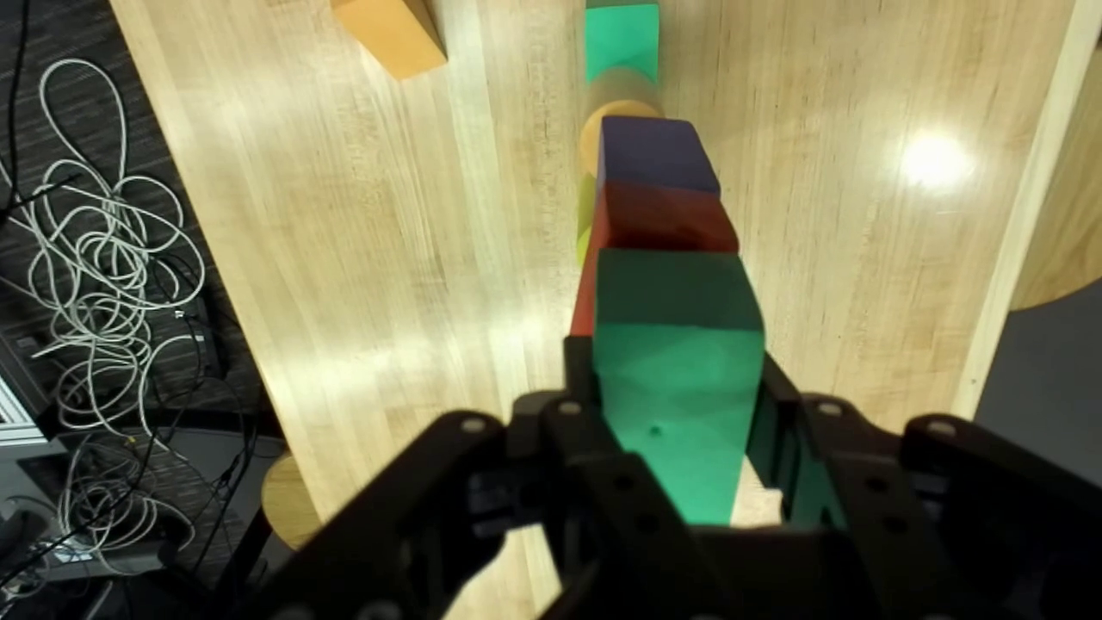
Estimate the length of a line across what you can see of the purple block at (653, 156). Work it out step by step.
Real size: about 3.8 cm
Endpoints: (599, 155), (706, 157)
Size in the image = sqrt((706 - 599)^2 + (157 - 155)^2) = 107 px
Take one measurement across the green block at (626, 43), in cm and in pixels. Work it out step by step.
Real size: about 3.6 cm
Endpoints: (585, 43), (658, 43)
Size in the image = 658 - 585 = 73 px
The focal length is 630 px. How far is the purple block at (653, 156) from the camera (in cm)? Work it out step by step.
Depth = focal length * real size / size in the image = 630 * 3.8 / 107 = 22.4 cm
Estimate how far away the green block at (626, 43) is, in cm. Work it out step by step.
Depth = focal length * real size / size in the image = 630 * 3.6 / 73 = 31.1 cm
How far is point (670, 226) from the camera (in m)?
0.173
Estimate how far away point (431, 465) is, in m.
0.105
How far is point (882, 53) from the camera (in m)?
0.387
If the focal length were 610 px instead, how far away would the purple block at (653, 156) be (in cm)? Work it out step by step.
Depth = focal length * real size / size in the image = 610 * 3.8 / 107 = 21.7 cm
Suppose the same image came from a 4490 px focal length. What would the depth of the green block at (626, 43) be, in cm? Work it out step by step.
Depth = focal length * real size / size in the image = 4490 * 3.6 / 73 = 221.4 cm
